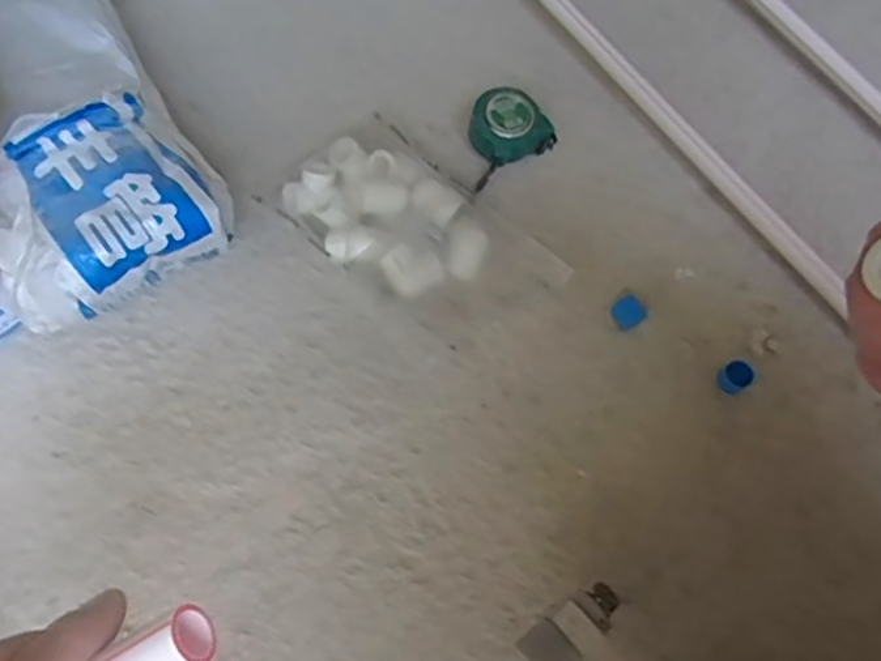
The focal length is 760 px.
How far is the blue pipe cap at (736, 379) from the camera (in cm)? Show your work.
Edge pixels: (717, 376), (755, 376)
Physical span ≈ 3.0 cm
Span in the image = 755 − 717 = 38 px
Distance from the camera = focal length × physical span / span in the image = 760 × 3.0 / 38 = 60.0 cm
